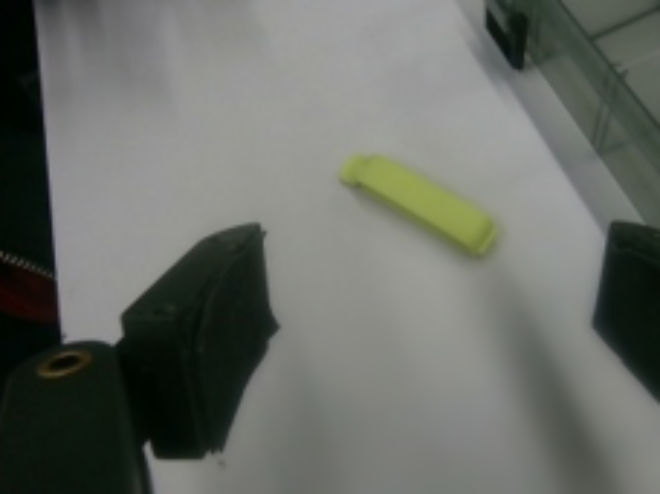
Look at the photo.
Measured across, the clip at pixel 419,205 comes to 1.5 centimeters.
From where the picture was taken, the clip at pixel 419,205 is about 16.6 centimeters away.
